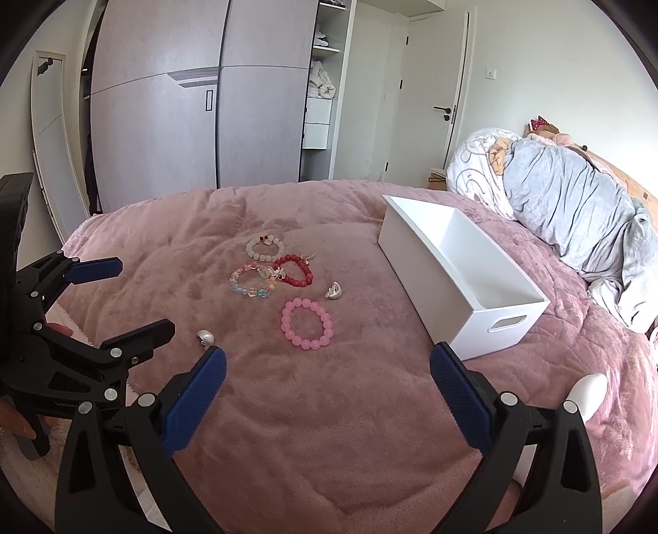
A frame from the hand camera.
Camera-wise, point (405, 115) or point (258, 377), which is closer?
Point (258, 377)
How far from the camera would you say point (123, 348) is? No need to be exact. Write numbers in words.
Ten centimetres
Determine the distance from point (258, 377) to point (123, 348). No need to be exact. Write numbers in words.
Sixteen centimetres
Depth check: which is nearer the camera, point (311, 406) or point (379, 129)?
Point (311, 406)
